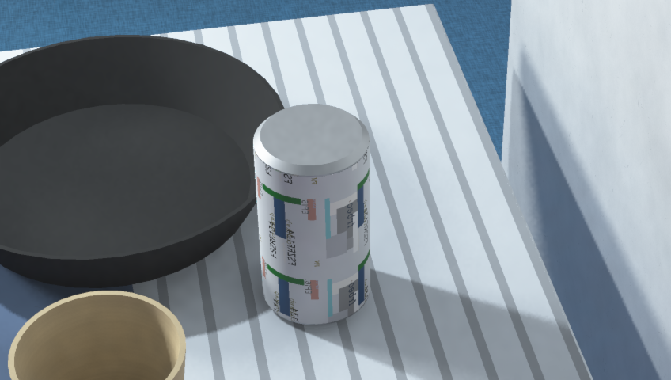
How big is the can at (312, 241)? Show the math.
Actual span ≈ 13.3 cm
Edge pixels: (310, 104), (314, 324)
Apparent span = sqrt((314 - 310)^2 + (324 - 104)^2) = 220 px
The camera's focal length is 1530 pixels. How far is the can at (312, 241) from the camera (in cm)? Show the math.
Distance = focal length * actual span / apparent span = 1530 * 13.3 / 220 = 92.5 cm
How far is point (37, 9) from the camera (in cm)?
264.8
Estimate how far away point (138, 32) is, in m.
2.59
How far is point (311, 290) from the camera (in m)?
0.90
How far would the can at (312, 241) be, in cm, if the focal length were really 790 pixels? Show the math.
Distance = focal length * actual span / apparent span = 790 * 13.3 / 220 = 47.8 cm
